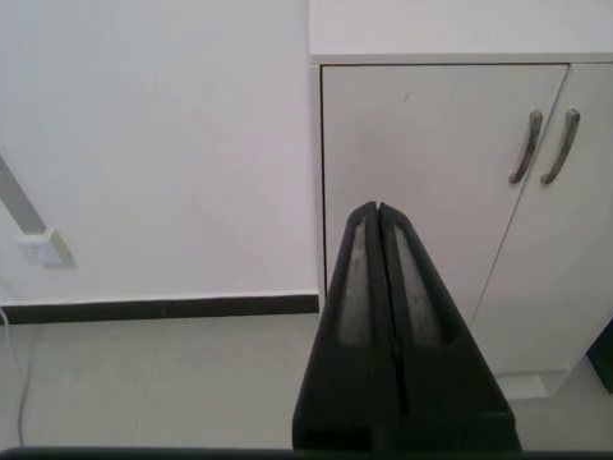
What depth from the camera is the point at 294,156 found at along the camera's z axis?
0.77 meters

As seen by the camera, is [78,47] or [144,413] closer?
[78,47]

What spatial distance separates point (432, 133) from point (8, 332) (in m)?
1.12

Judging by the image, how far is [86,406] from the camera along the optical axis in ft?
3.10

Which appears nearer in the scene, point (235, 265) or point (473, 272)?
point (473, 272)

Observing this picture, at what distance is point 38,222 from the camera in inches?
34.43

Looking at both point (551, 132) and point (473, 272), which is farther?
point (473, 272)

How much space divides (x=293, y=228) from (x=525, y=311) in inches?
18.51

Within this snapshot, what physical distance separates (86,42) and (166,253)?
0.44 meters

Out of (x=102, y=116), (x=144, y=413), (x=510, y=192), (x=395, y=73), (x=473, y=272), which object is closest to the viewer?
(x=395, y=73)

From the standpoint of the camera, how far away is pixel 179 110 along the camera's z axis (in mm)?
715

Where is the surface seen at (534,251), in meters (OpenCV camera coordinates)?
(0.317, 0.029, 0.558)

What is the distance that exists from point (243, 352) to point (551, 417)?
71.1cm

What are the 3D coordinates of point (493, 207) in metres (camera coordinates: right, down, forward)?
(0.231, -0.028, 0.501)

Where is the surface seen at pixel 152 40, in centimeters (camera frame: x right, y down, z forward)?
(-22.5, -27.9, 64.1)

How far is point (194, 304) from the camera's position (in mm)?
1046

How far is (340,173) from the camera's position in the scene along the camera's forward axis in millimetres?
456

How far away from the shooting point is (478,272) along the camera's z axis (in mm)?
588

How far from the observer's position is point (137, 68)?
2.193 feet

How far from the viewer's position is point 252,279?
3.285ft

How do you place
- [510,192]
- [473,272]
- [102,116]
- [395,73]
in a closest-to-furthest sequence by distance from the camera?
1. [395,73]
2. [510,192]
3. [473,272]
4. [102,116]

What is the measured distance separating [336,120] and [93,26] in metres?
0.44

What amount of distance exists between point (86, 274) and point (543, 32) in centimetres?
98.0
